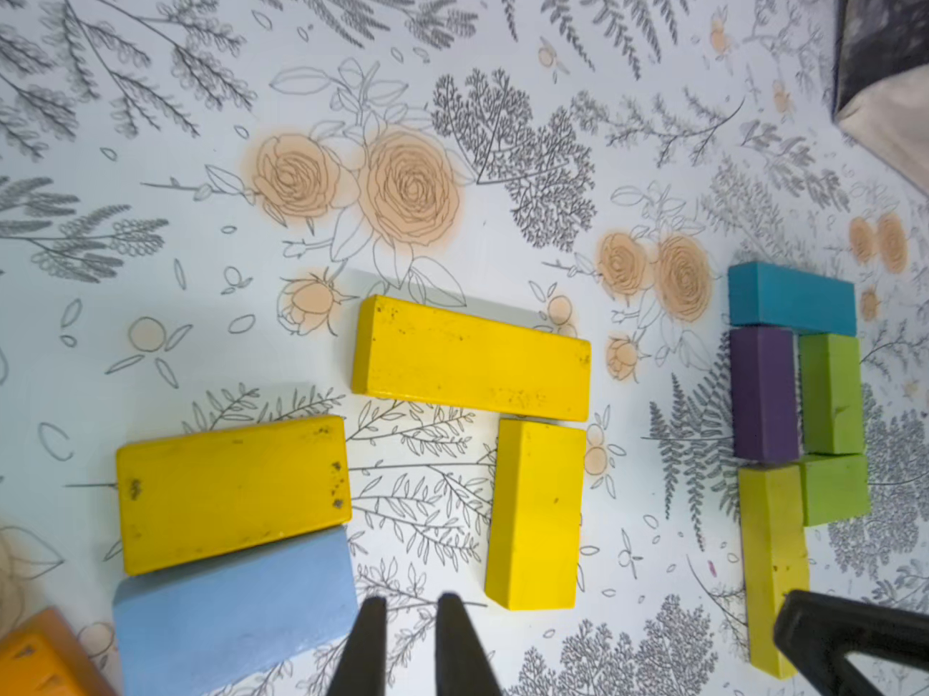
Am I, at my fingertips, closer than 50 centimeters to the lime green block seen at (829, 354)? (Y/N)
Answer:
Y
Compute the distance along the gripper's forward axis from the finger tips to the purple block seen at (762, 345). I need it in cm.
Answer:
14.5
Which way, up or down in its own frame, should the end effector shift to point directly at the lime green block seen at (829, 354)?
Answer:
down
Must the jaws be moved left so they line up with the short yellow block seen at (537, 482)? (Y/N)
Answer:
N
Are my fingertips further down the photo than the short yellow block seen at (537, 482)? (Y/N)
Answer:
Y
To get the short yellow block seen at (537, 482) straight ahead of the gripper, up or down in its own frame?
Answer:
down
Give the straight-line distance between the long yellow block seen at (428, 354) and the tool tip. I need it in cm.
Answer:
7.8
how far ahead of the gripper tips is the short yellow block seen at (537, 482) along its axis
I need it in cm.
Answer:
7.0
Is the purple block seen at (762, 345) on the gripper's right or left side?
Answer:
right
